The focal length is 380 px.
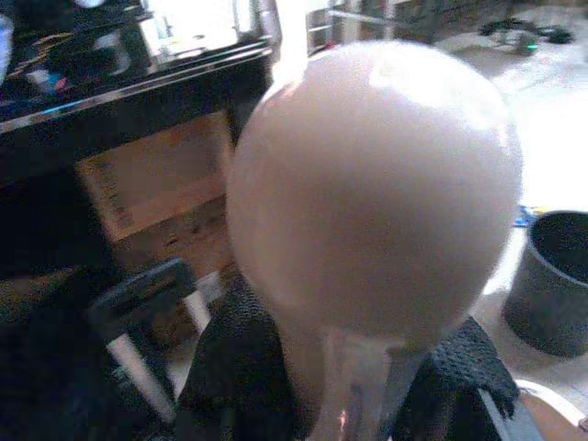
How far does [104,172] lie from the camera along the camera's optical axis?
1.923ft

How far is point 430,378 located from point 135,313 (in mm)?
559

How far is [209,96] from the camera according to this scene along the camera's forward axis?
0.503 m

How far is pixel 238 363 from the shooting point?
0.059m

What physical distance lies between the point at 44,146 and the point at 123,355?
12.66 inches

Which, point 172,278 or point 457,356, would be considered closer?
point 457,356

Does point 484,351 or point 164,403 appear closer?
point 484,351

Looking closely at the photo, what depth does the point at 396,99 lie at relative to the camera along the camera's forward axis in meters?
0.050

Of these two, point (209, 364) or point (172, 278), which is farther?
point (172, 278)

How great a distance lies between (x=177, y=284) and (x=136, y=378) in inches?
6.99

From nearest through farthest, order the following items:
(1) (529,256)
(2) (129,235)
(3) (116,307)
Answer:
(3) (116,307), (2) (129,235), (1) (529,256)

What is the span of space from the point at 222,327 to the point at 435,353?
3.5cm

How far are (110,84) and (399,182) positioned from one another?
0.477 meters

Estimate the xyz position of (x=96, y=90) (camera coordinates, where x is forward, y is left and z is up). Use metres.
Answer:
(0.432, 0.227, 0.151)

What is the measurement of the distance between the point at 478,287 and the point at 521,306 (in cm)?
98.2

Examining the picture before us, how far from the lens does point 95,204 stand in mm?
601

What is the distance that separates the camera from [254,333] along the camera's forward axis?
6.2 cm

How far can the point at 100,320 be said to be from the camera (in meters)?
0.514

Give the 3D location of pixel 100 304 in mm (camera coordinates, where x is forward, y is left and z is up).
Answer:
(506, 259, -111)

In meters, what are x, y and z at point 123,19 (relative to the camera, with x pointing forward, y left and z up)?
(0.746, 0.338, 0.402)

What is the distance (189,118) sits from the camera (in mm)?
503

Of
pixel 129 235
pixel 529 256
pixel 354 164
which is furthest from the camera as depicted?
pixel 529 256

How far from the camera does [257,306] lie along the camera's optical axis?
6.6cm
